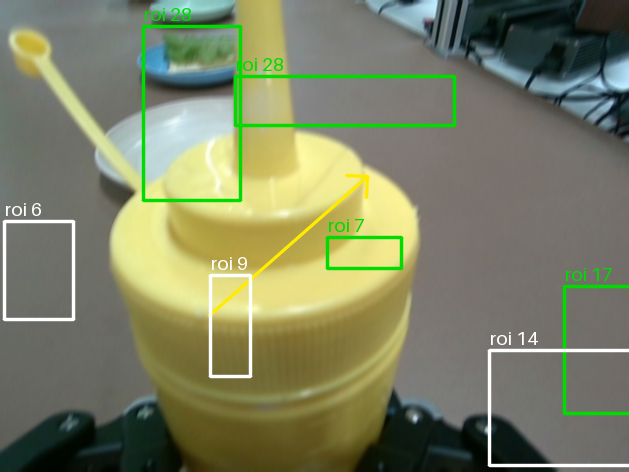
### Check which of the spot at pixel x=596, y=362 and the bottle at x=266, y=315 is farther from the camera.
The spot at pixel x=596, y=362

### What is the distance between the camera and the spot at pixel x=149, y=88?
573 millimetres

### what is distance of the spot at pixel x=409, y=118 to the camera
480 millimetres

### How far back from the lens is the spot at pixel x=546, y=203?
344 millimetres

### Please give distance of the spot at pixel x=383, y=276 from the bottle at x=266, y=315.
23 millimetres

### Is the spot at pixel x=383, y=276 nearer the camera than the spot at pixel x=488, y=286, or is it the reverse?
The spot at pixel x=383, y=276

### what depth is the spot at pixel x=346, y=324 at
70 millimetres

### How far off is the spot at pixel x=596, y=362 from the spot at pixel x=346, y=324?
233 millimetres

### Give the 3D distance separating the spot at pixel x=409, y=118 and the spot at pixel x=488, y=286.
279 millimetres

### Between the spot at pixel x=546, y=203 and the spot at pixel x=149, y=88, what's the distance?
554 millimetres

